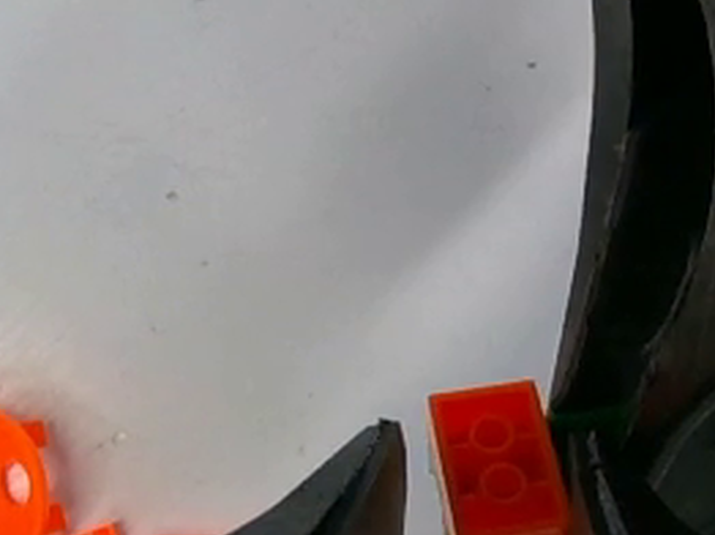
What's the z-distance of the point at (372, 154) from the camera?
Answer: 355mm
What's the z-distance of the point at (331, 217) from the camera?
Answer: 349mm
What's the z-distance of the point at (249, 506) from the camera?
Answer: 329mm
